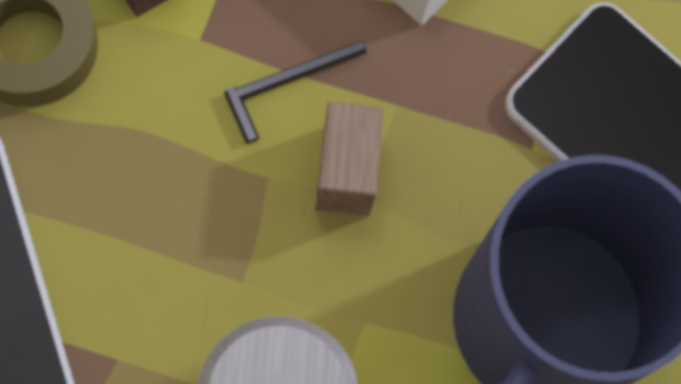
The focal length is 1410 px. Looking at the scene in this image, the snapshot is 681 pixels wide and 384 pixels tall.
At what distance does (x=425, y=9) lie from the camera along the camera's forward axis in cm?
63.2

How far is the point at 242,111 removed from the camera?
0.627 m

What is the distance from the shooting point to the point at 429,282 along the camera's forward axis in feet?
2.026

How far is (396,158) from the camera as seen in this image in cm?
63.2

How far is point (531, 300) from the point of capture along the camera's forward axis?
0.614 m

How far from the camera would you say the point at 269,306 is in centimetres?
61.1

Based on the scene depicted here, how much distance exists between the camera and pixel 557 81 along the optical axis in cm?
63.8
